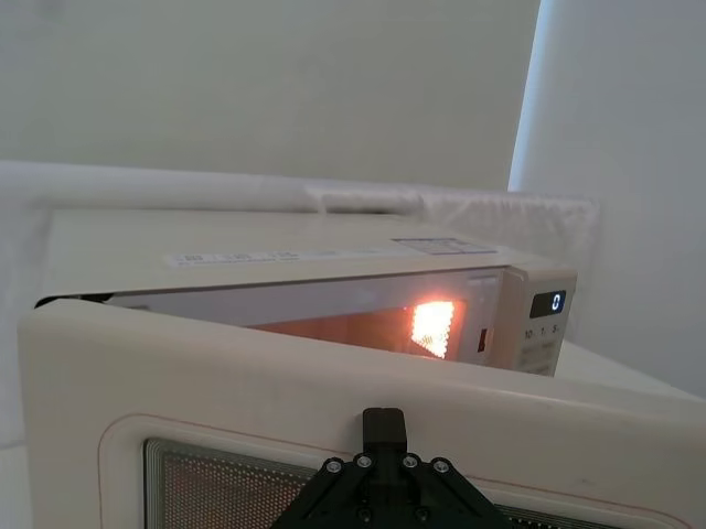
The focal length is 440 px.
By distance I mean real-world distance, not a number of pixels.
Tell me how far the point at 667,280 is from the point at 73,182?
103.0 cm

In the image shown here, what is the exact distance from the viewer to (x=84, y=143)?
50.8cm

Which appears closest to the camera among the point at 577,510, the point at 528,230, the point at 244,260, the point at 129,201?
the point at 577,510

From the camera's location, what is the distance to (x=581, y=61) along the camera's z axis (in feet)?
3.091

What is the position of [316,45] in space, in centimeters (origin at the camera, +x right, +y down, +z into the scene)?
(-6.1, -32.6, 64.8)

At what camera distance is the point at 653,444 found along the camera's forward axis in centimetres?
17.1

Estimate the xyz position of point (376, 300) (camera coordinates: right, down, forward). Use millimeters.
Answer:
(15, 26, 323)

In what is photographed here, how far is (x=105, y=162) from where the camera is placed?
52.6 centimetres

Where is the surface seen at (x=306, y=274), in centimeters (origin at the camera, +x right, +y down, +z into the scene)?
(-3.4, 0.7, 29.1)

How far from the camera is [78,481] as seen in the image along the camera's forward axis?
18.8 cm

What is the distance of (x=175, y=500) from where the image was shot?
186 mm

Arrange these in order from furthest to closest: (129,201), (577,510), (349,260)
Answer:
(129,201)
(349,260)
(577,510)

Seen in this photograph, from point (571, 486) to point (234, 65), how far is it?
1.971 ft

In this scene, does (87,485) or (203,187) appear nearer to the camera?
(87,485)

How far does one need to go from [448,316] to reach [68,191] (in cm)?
38.4

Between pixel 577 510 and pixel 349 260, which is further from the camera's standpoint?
pixel 349 260

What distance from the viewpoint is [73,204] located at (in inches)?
16.90

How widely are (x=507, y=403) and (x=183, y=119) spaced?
54.4 centimetres

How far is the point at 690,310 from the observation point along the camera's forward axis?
86.1cm

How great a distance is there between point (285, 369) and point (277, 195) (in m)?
0.400

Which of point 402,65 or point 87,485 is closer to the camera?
point 87,485

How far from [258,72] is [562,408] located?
58.6cm

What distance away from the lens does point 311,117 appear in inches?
26.53
